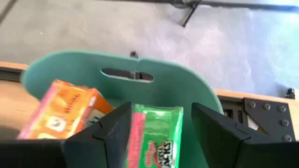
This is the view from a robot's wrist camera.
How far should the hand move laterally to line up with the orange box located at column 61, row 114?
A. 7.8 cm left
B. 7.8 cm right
A. 7.8 cm left

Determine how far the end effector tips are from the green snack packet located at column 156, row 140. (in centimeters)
2.3 cm.

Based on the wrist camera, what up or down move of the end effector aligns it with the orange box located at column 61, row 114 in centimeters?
0.8 cm down.

